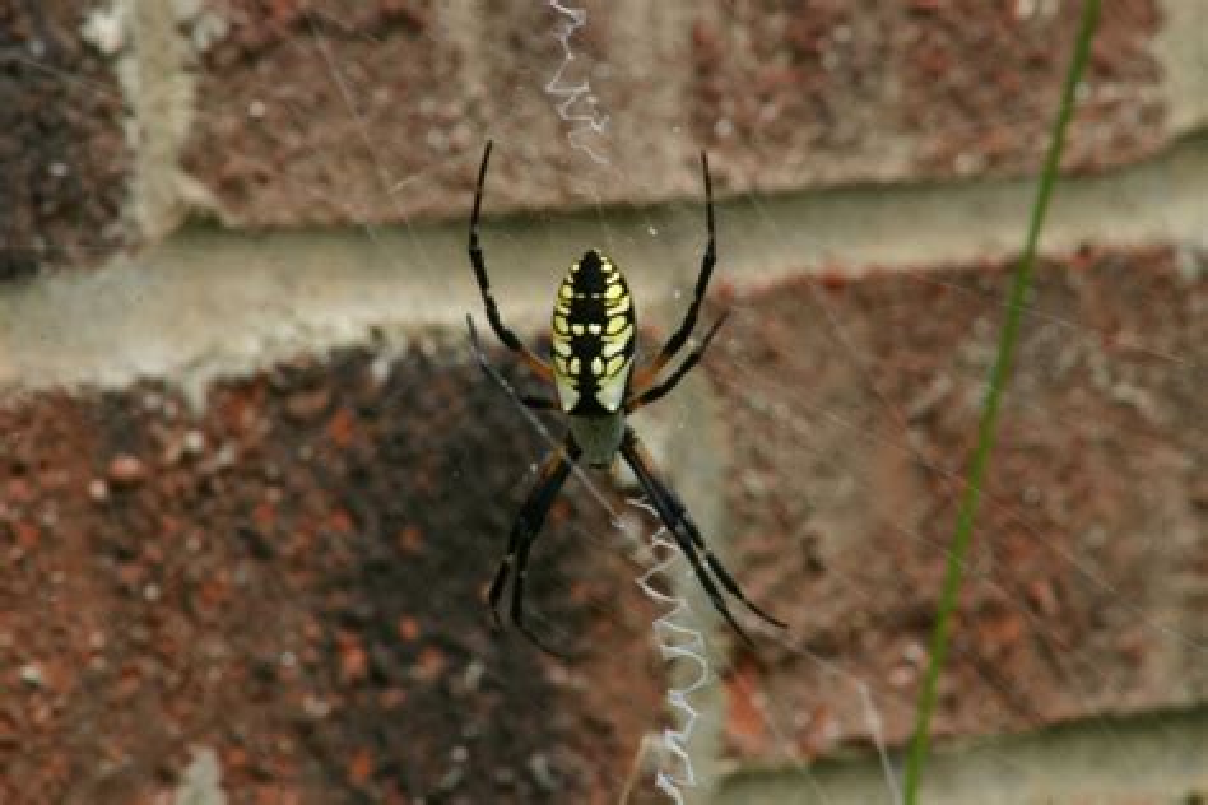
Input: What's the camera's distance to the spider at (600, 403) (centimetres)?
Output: 37.0
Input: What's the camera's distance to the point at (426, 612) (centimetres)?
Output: 35.9
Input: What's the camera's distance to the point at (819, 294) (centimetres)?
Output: 36.2
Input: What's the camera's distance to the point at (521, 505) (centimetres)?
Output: 36.5
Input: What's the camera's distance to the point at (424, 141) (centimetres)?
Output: 34.7
